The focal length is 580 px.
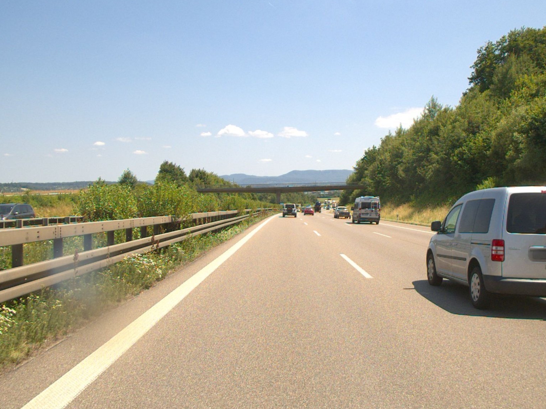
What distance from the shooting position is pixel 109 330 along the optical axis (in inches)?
272

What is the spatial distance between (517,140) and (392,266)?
34.2m

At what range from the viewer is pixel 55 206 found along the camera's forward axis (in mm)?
68169

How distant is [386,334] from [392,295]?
3.08m

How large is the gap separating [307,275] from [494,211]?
5062mm

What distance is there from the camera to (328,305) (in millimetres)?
8793

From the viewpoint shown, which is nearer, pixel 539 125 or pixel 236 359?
pixel 236 359

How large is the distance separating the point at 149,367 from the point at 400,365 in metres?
2.34

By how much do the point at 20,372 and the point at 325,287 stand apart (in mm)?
6354

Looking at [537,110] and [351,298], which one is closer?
[351,298]

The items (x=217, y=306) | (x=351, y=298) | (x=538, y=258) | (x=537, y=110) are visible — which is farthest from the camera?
(x=537, y=110)

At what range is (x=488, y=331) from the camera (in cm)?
703

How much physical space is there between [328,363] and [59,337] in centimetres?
300

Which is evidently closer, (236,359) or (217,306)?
(236,359)

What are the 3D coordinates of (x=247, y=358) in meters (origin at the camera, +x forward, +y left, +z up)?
(5.68, 0.25, -1.45)

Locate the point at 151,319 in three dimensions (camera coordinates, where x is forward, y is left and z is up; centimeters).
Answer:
(759, 158, -143)

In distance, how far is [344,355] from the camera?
5.84m

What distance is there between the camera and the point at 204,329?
274 inches

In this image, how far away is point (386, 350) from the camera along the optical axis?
607 cm

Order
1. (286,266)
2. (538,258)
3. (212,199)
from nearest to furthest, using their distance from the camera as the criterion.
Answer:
(538,258) < (286,266) < (212,199)

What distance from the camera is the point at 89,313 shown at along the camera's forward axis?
297 inches

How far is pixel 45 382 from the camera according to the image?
4.93 meters

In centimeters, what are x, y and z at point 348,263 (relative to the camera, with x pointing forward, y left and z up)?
(1552, -204, -151)
